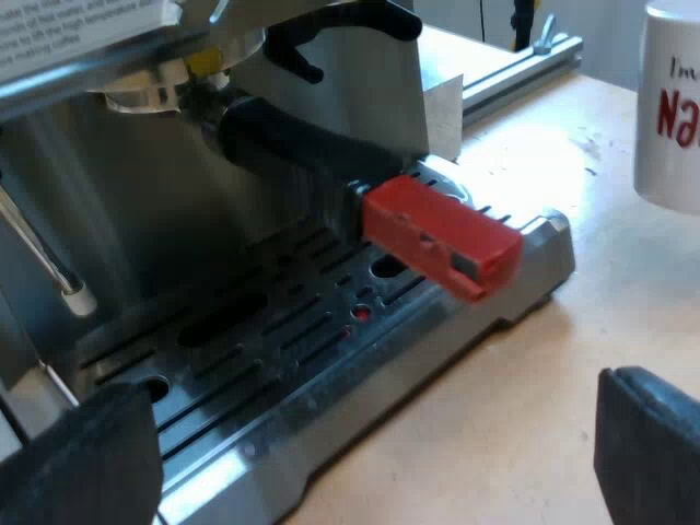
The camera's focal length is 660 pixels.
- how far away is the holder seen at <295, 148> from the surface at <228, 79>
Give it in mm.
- 64 millimeters
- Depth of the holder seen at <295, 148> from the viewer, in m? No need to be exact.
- 0.22 meters
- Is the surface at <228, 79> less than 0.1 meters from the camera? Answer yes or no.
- no
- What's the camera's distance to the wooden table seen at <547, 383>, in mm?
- 389 millimeters
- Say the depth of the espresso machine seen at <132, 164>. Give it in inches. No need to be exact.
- 13 inches
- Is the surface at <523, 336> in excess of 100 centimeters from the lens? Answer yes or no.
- no
